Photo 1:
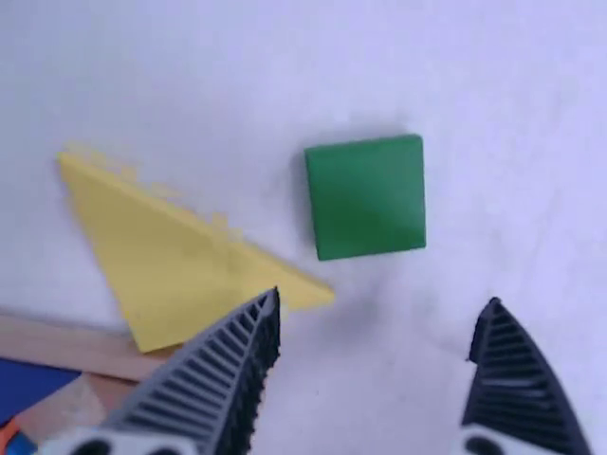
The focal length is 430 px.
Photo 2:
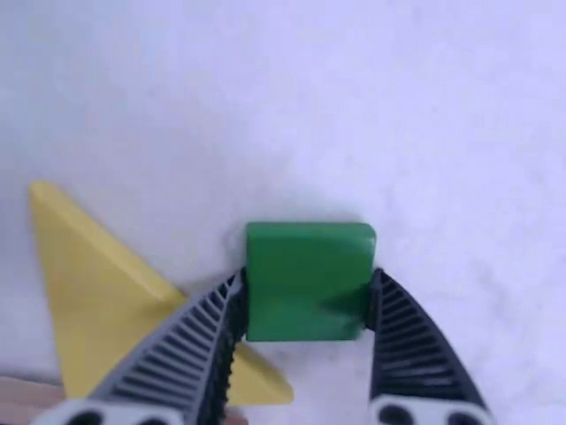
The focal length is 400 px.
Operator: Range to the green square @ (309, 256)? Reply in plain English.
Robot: Close to 11.3 centimetres.
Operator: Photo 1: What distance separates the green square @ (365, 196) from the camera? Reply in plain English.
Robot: 13.1 centimetres.
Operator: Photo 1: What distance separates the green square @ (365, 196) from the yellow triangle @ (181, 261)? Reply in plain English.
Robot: Straight line: 6.2 centimetres.
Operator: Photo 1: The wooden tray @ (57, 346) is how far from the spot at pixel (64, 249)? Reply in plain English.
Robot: Around 3.1 centimetres, point to point.
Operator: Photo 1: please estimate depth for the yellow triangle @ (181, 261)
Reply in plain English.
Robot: Close to 13.9 centimetres.
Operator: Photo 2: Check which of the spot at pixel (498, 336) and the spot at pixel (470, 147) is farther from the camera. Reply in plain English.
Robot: Probably the spot at pixel (498, 336).
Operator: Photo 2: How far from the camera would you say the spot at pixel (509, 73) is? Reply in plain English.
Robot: That's 10.8 centimetres.
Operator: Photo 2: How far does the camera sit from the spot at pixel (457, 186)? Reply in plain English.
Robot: The depth is 12.0 centimetres.
